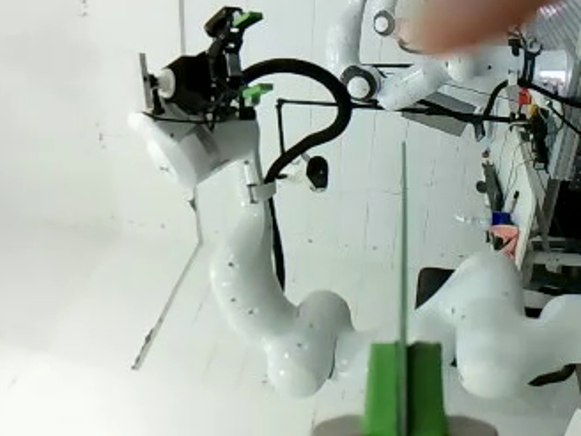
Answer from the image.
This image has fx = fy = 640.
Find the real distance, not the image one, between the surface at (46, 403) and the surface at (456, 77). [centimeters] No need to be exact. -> 261 centimeters
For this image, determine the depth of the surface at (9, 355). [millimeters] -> 3331 millimeters
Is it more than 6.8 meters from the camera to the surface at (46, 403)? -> no
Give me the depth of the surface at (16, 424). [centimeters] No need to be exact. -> 295 centimeters
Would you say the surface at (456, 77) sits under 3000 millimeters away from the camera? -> yes
